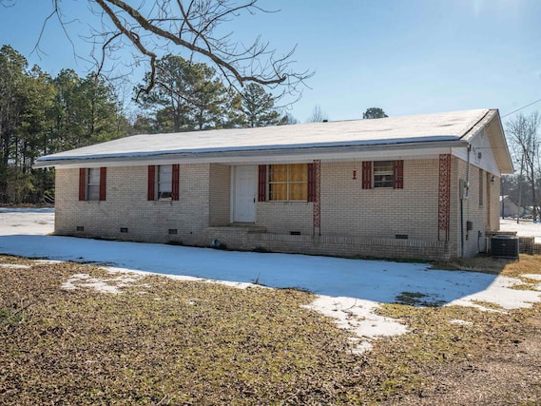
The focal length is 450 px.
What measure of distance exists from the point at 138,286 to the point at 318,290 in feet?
9.41

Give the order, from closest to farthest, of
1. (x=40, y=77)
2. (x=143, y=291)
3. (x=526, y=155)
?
(x=143, y=291) → (x=40, y=77) → (x=526, y=155)

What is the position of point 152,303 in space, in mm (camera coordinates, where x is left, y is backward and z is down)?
(1521, -5765, 1301)

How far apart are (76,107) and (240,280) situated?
35733 mm

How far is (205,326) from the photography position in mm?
4751

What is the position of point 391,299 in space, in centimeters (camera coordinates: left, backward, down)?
(-179, -657, 144)

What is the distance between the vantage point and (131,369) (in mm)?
3474

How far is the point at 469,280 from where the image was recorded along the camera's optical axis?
27.7 ft

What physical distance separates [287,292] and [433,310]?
2.16 meters

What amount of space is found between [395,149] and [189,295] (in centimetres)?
658

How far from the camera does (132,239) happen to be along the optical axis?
48.8 feet

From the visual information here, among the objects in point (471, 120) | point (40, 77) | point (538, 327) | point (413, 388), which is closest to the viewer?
point (413, 388)

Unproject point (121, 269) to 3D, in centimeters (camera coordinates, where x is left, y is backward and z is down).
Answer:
(295, -884, 132)

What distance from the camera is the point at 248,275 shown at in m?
8.56

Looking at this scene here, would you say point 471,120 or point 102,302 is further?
point 471,120

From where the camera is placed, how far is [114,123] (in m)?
41.2

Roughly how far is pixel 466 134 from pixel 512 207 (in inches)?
2622

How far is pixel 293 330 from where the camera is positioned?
15.5 ft

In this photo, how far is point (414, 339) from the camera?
4545mm

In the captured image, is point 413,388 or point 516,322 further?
point 516,322

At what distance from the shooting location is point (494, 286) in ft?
26.1

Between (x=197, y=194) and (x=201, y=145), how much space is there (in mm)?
1953

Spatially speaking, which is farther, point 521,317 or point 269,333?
point 521,317
